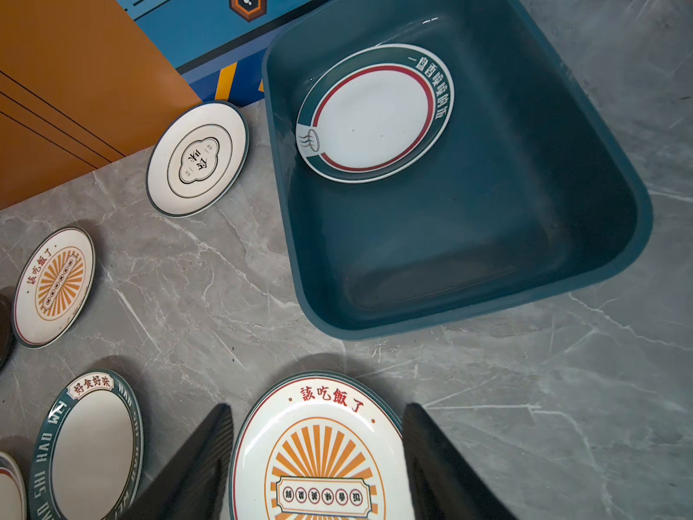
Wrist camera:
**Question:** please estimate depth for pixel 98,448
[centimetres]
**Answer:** 33.4 centimetres

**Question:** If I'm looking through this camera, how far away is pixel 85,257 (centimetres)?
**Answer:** 41.9 centimetres

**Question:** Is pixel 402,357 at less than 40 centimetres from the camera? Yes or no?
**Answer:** yes

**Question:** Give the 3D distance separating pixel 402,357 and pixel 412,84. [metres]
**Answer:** 0.280 metres

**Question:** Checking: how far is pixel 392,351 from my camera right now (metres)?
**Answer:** 0.286 metres

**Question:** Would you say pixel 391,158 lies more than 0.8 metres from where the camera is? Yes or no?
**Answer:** no

